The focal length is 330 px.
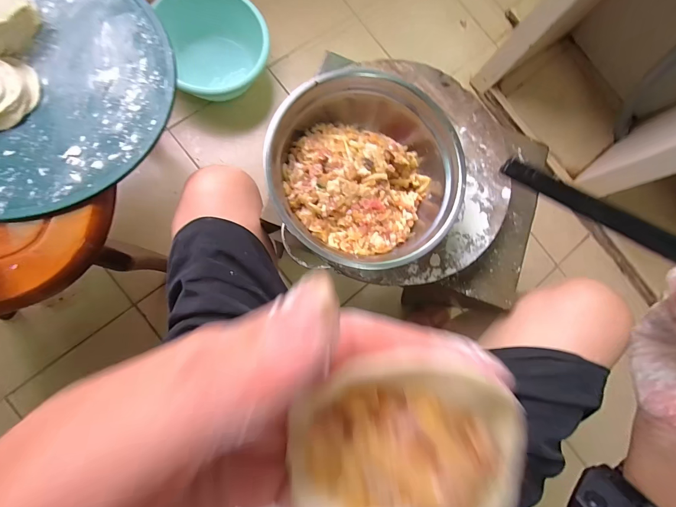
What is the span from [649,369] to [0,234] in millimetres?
589

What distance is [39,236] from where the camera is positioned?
1.191 ft

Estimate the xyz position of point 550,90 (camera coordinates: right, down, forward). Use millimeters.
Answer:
(643, -493, 992)

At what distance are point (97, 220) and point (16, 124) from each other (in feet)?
0.433

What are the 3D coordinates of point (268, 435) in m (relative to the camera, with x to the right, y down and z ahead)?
(-0.021, 0.054, 0.097)

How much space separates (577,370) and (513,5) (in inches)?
43.51

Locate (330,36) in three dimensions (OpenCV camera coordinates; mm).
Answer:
(-20, -591, 892)

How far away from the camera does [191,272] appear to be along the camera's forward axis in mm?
379

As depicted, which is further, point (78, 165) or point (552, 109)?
point (552, 109)

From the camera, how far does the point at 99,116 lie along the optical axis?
37.5 cm

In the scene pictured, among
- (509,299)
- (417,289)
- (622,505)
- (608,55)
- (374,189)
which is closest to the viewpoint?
(622,505)

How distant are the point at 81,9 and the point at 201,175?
0.230 meters

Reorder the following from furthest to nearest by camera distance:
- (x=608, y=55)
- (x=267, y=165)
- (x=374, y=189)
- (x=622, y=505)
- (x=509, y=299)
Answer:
(x=608, y=55), (x=509, y=299), (x=374, y=189), (x=267, y=165), (x=622, y=505)

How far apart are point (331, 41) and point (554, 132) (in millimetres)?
713

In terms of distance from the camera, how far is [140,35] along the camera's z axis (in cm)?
39.2

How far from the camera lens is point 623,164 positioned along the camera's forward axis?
31.76 inches

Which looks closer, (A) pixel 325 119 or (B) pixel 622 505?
(B) pixel 622 505

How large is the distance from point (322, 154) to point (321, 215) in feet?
0.213

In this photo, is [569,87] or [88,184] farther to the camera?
[569,87]

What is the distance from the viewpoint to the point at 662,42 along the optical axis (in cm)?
77.1

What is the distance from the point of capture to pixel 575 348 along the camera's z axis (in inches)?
15.62

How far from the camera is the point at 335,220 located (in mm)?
349

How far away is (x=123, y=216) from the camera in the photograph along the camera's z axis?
79.7 cm
